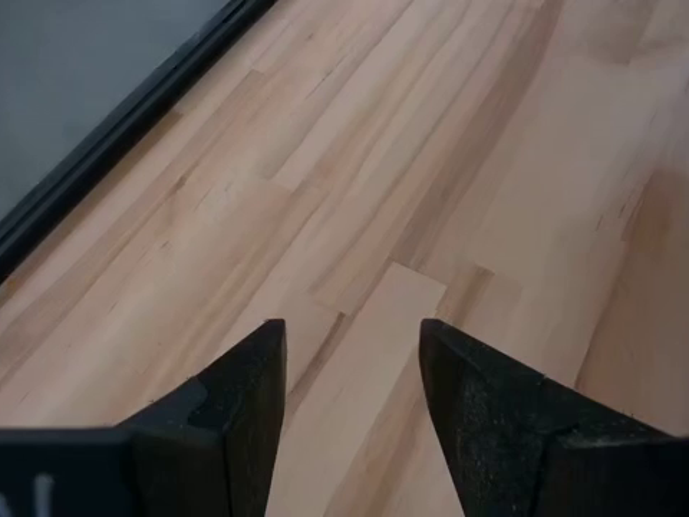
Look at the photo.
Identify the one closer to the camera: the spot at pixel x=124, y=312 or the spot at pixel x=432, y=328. The spot at pixel x=432, y=328.
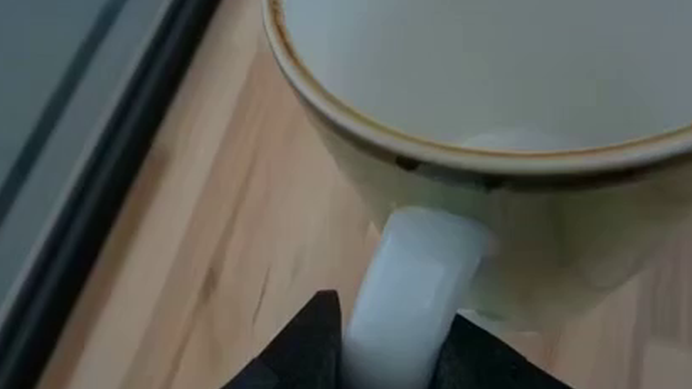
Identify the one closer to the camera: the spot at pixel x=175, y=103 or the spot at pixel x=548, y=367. The spot at pixel x=548, y=367.
